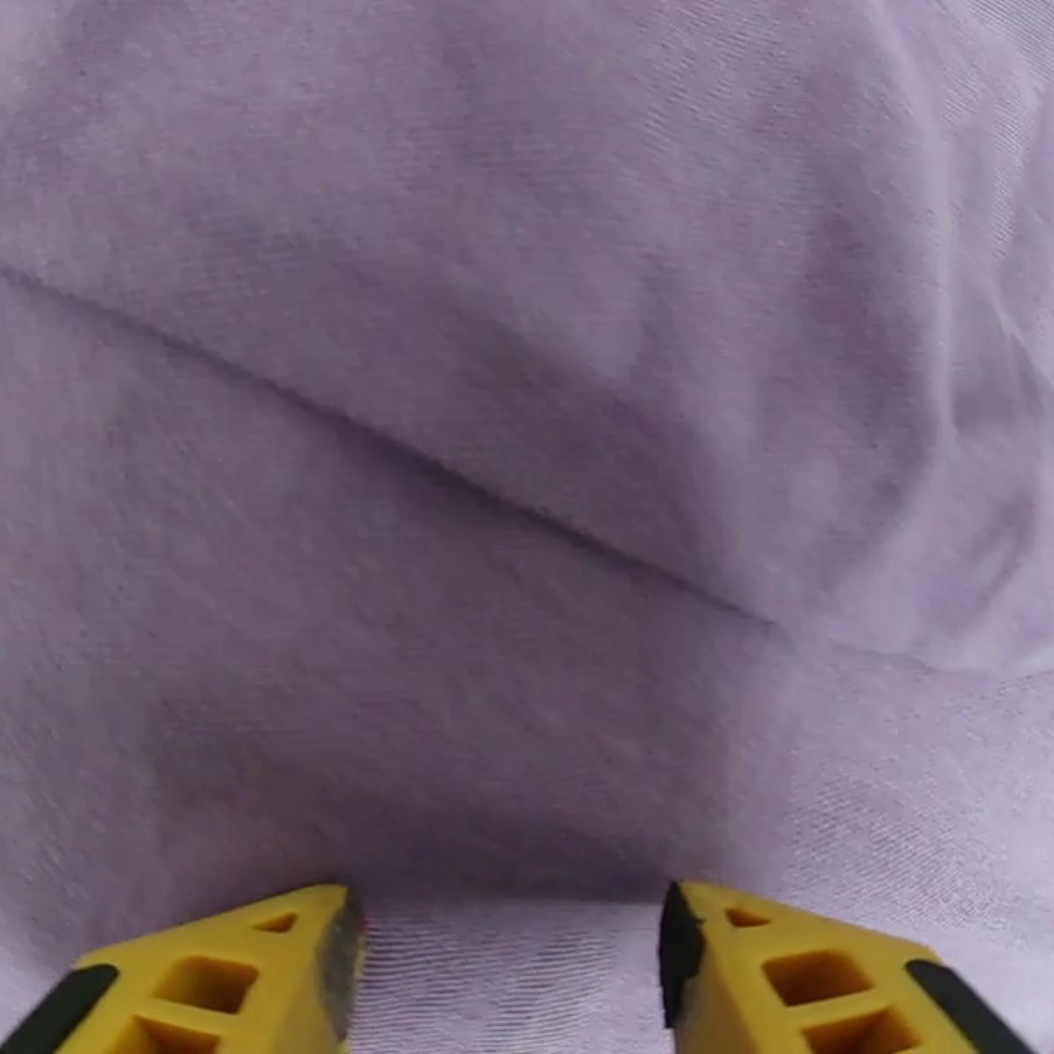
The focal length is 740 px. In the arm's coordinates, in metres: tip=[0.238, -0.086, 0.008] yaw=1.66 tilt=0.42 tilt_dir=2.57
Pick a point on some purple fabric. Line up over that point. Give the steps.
Purple fabric: pixel (505, 467)
Where the gripper would land: (538, 905)
Offset right in the picture: about -0.004 m
Offset up in the picture: about 0.058 m
Picture right, in the arm's axes = (cos(yaw), sin(yaw)) = (cos(1.66), sin(1.66)) = (-0.089, 0.996)
Picture up, in the arm's axes = (-sin(yaw), cos(yaw)) = (-0.996, -0.089)
Move = offset right * picture right + offset up * picture up = -0.004 * (-0.089, 0.996) + 0.058 * (-0.996, -0.089) = (-0.057, -0.009) m
New position = tip + move = (0.238, -0.086) + (-0.057, -0.009) = (0.181, -0.095) m
Distance to move = sqrt((-0.057)^2 + (-0.009)^2) = 0.058 m
Lined up to begin with (within 0.02 m)? 0.058 >= 0.02, so no
